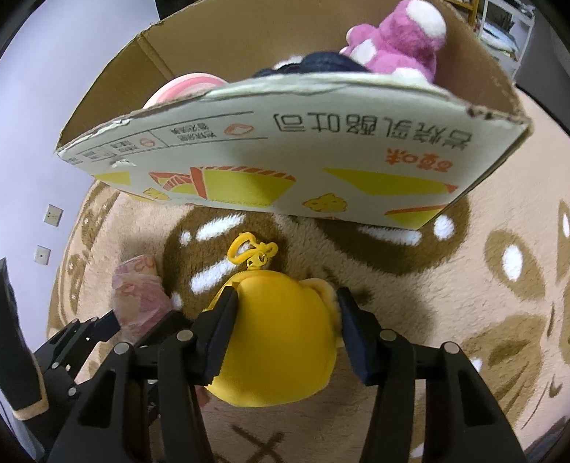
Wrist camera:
the point at 376,359 or the point at 121,259 farther away = point at 121,259
the point at 295,259 / the point at 261,198 distance (centimetres) = 4.7
the point at 376,359 → the point at 306,306 length (centimetres) = 4.5
depth reading for the point at 295,259 (centimetres) = 14.8
range to the point at 306,306 (centimetres) = 10.1
the point at 121,259 distance from the point at 173,122 (centimetres) = 19.2
